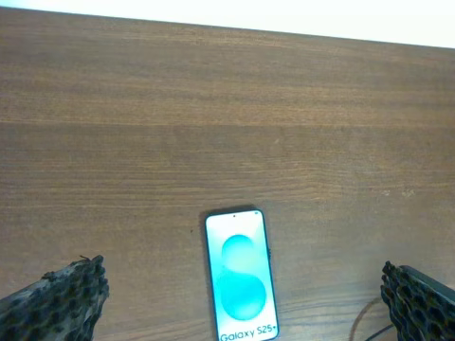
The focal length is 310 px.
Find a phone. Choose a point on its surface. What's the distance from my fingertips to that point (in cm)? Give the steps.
Where the fingertips would meet: pixel (247, 279), depth ~ 9.5 cm
Phone: pixel (236, 237), depth ~ 38.3 cm
Ahead = object depth - fingertip depth = 38.3 - 9.5 = 28.8 cm
Right of the fingertips ~ -1.7 cm
Down from the fingertips ~ 4.9 cm
Straight-line distance = sqrt(ahead**2 + right**2 + down**2) = sqrt(28.8**2 + (-1.7)**2 + 4.9**2) = 29.3 cm
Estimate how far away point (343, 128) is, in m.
0.459
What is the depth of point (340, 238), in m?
0.426
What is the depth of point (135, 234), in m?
0.364
